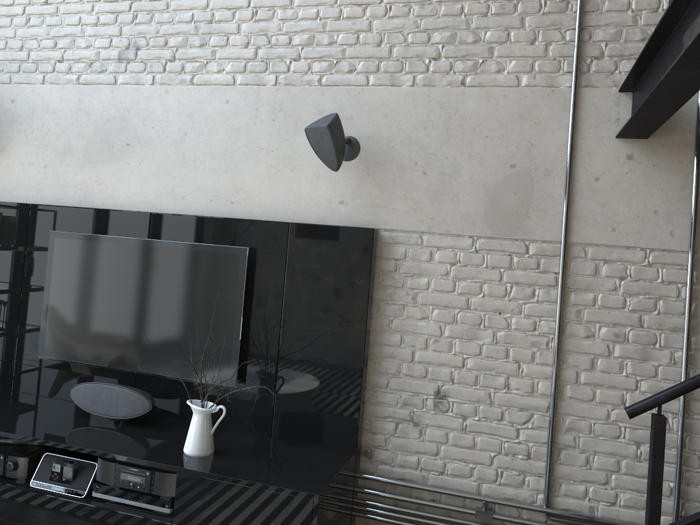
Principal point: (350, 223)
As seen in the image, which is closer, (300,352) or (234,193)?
(300,352)

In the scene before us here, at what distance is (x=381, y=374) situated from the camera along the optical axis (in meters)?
3.24

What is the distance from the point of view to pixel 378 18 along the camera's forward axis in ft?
11.0

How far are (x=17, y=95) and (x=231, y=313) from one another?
84.8 inches

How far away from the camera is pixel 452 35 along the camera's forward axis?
324 cm

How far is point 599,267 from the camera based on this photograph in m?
2.99

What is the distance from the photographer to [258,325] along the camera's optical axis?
11.0 feet

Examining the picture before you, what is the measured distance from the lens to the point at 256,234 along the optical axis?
3.38m

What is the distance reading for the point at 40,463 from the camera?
121 inches

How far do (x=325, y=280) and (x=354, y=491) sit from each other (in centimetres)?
111

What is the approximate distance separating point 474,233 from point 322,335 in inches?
38.0

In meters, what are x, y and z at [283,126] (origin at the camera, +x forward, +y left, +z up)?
(3.47, 0.38, 0.55)

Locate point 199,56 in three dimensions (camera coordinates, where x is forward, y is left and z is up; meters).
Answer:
(3.65, 0.91, 1.01)

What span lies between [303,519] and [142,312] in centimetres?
153

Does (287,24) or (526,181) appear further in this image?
(287,24)

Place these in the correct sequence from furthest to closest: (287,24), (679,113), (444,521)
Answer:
(287,24)
(444,521)
(679,113)

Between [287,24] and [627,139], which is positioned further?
[287,24]

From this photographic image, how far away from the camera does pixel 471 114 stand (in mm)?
3186

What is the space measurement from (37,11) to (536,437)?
4.00 meters

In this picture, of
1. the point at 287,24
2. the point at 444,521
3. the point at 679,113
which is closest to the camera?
the point at 679,113

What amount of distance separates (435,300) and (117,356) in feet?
6.09

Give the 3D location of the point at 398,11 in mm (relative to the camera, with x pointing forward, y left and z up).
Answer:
(3326, -265, 1161)

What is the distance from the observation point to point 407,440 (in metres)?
3.18
